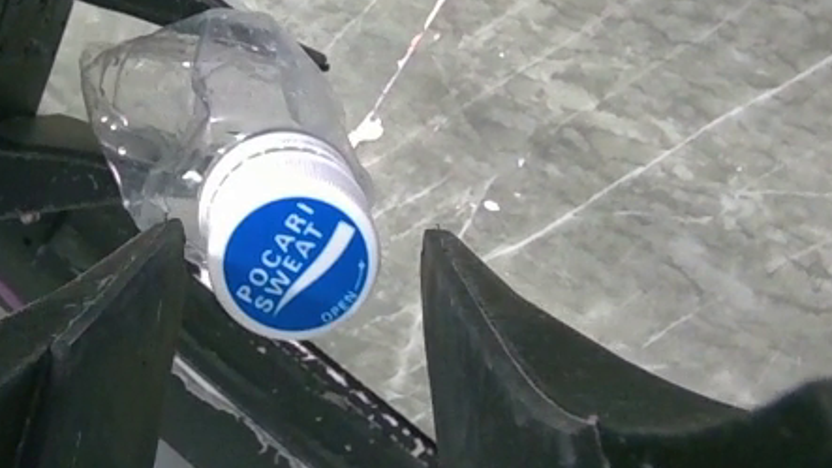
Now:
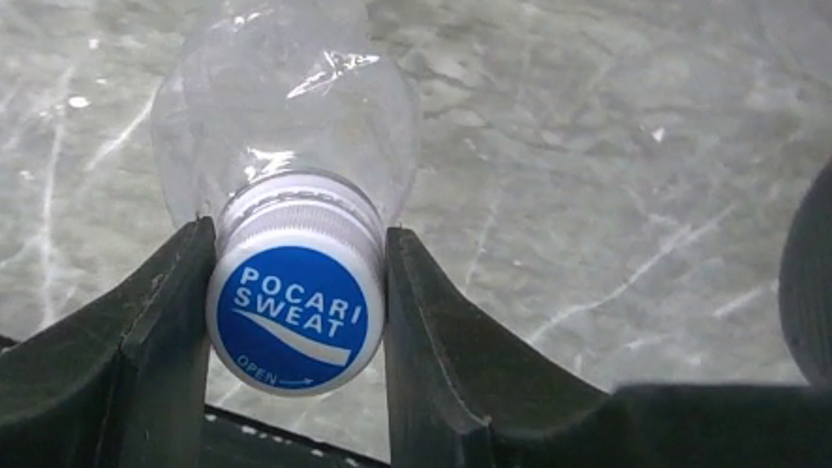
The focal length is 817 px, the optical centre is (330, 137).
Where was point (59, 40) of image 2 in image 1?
[493, 152]
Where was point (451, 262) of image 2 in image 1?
hidden
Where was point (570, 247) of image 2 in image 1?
out of view
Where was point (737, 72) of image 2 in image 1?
out of view
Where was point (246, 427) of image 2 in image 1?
on the gripper
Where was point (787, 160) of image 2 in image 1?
out of view
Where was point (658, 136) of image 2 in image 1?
out of view
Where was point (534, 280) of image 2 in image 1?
out of view
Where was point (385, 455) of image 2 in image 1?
on the gripper
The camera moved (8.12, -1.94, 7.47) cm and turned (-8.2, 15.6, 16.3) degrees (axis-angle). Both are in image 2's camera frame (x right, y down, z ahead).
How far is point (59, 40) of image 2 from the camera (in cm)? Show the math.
In image 1: (493, 152)
Lens distortion: small
Without the rotation = (493, 152) rotated by (8.2, -15.6, -16.3) degrees = (252, 21)
Disparity in x = 252 - 59 = 193 px
Pixels from centre = 252 - 330 = -78 px
Depth = (focal length * move right - pixels from centre * move ahead) / disparity = (817 * 8.12 - (-78) * 7.47) / 193 = (6634.04 - (-582.66)) / 193 = 7216.7 / 193 = 37.4 cm
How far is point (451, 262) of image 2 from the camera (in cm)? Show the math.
In image 1: hidden, so can't triangulate
Depth ~ 39.4 cm
